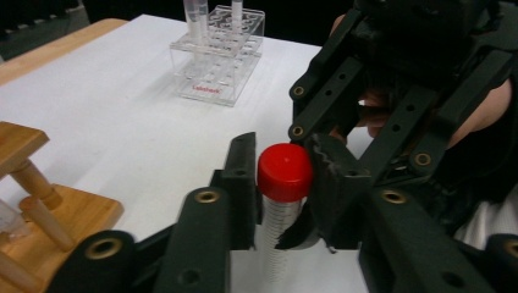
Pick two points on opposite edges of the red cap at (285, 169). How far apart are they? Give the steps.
Real size ≈ 2.2 cm
Endpoints: (285, 143), (285, 202)
Size in pixels = 202 − 143 = 59 px
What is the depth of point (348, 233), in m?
0.08
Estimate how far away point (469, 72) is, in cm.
10.5
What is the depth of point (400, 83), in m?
0.12
